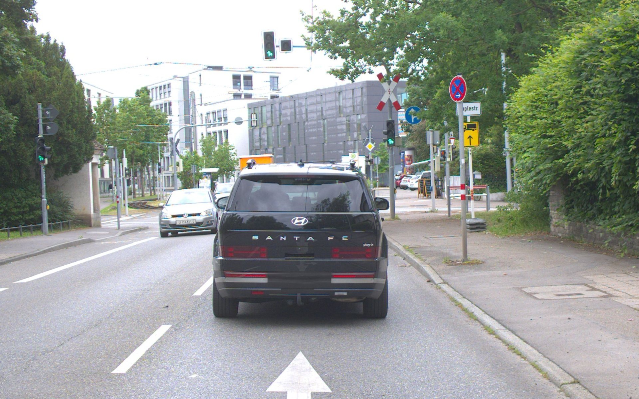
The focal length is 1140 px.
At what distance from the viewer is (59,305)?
567 inches

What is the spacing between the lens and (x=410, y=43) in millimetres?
30085

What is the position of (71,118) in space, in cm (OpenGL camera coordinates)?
(-878, 272, -4073)

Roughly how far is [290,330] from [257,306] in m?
0.55

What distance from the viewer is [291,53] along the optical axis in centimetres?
3683

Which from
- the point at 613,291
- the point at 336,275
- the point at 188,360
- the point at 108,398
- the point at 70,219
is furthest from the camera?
the point at 70,219

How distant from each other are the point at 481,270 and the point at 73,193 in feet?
97.6

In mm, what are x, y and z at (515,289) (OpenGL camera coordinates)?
(2636, -1237, -15154)

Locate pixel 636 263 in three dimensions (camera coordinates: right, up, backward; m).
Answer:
(4.77, -1.01, -17.03)

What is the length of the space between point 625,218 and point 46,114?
85.4ft

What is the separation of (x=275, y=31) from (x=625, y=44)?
21954mm

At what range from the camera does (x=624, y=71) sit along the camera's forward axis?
51.6ft

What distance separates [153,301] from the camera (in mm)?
14530

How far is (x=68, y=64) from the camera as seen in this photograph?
43.2m

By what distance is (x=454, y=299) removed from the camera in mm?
14631

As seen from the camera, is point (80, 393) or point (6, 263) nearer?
point (80, 393)

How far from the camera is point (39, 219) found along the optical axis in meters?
41.5

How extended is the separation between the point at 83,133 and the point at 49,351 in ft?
105

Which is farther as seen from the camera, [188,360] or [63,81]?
[63,81]

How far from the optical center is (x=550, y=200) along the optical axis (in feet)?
81.5

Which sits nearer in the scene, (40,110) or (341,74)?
(341,74)

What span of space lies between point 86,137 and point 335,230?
31.9 metres

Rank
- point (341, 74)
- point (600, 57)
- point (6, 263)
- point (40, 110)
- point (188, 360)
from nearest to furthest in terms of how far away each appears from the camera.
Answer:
point (188, 360) < point (600, 57) < point (6, 263) < point (341, 74) < point (40, 110)
